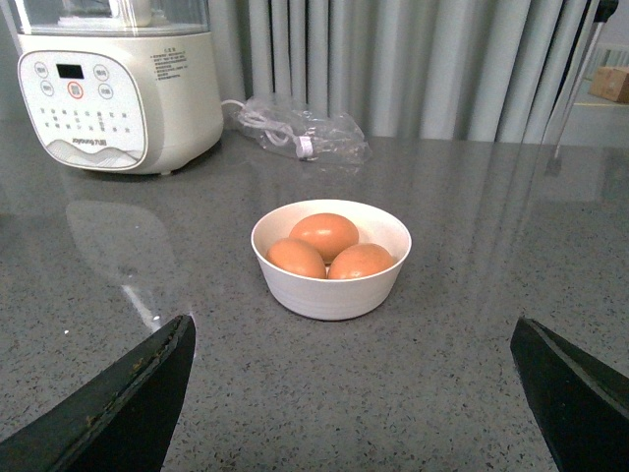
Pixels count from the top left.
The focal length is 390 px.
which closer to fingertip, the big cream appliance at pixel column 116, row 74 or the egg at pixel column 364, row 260 egg
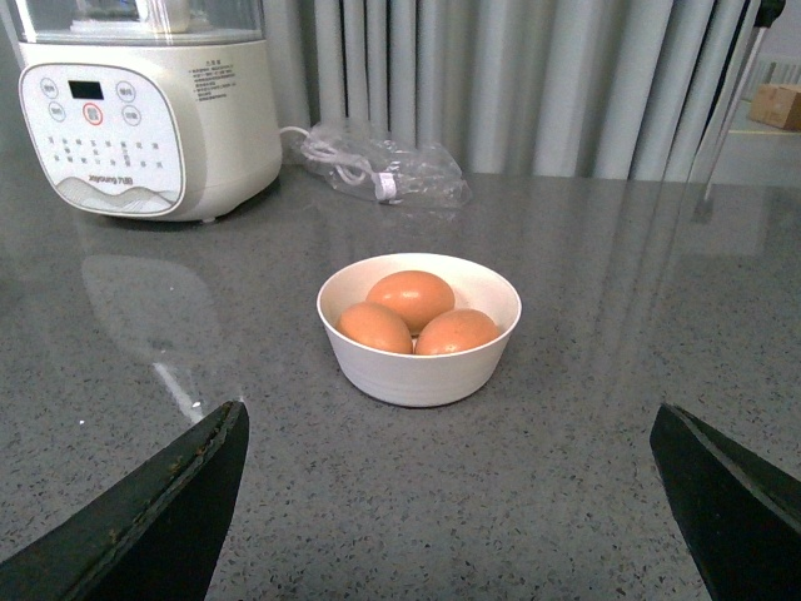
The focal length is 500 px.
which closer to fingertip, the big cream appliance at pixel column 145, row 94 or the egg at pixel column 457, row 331 egg
